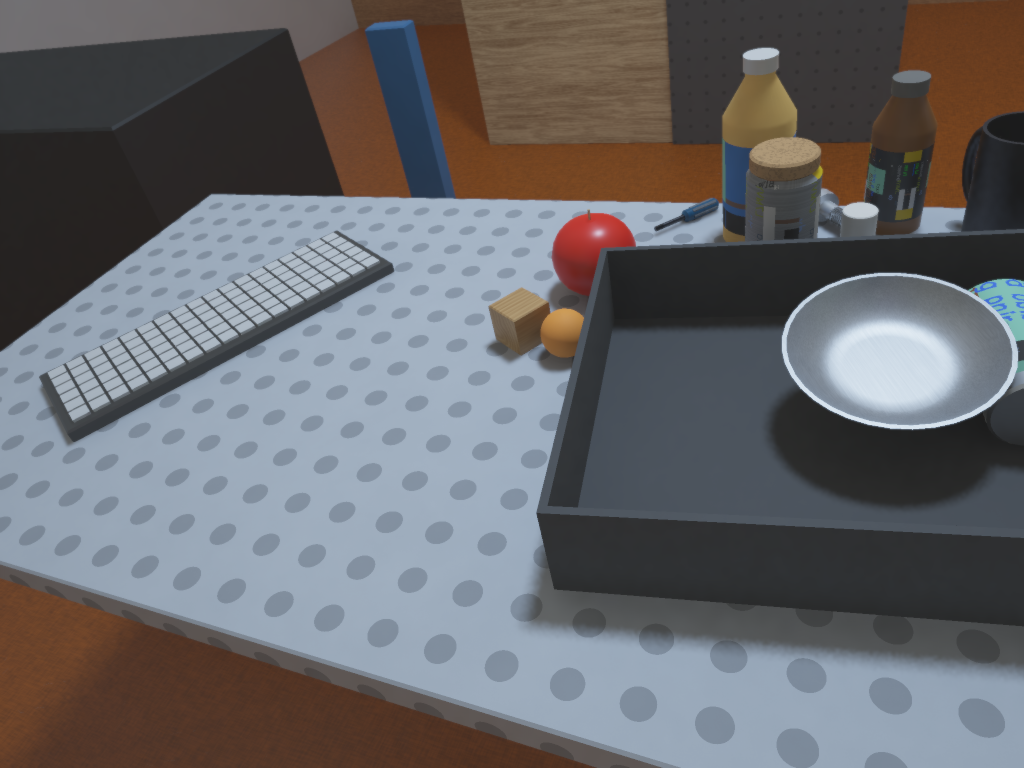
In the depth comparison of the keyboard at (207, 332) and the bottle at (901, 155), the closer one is the bottle.
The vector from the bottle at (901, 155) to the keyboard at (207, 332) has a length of 68.6 cm.
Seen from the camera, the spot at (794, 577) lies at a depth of 44.1 cm.
